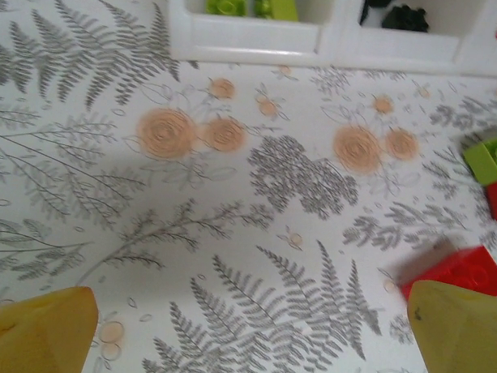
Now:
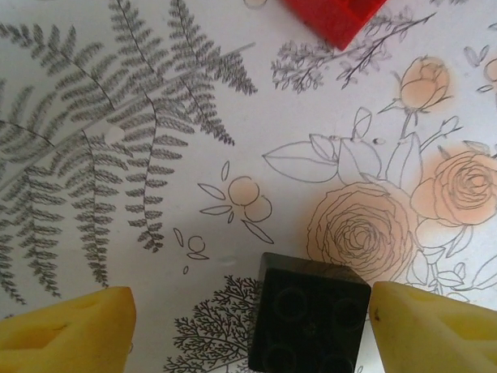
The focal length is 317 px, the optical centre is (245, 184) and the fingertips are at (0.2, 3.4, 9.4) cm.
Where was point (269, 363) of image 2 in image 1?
out of view
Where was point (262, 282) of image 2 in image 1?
out of view
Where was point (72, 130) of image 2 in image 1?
[287, 320]
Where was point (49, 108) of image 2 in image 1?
[279, 303]
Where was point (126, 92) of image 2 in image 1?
[319, 309]
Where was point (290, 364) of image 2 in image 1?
out of view
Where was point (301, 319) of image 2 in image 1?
out of view
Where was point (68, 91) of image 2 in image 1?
[291, 298]
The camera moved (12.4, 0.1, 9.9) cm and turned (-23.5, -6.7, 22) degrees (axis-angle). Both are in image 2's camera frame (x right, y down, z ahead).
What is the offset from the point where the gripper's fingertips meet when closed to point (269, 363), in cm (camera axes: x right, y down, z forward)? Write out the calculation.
Same point in image 1: out of view, so can't triangulate
Estimated depth ≈ 9.0 cm
Right of the camera = (x − centre x) × depth / focal length = (269 − 245) × 9.0 / 317 = 0.7 cm
Down from the camera = (y − centre y) × depth / focal length = (363 − 184) × 9.0 / 317 = 5.1 cm
From the fingertips = (right, down, depth) − fingertips = (0.7, 5.1, 9.0) − (0.2, 3.4, 9.4) = (0.5, 1.7, -0.4) cm
Would closing now pinch that exact spot? maybe
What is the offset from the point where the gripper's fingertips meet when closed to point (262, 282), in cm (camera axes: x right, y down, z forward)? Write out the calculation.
Same point in image 1: out of view, so can't triangulate
Estimated depth ≈ 9.6 cm
Right of the camera = (x − centre x) × depth / focal length = (262 − 245) × 9.6 / 317 = 0.5 cm
Down from the camera = (y − centre y) × depth / focal length = (282 − 184) × 9.6 / 317 = 3.0 cm
From the fingertips = (right, down, depth) − fingertips = (0.5, 3.0, 9.6) − (0.2, 3.4, 9.4) = (0.3, -0.4, 0.2) cm
Would closing now pinch that exact spot? yes
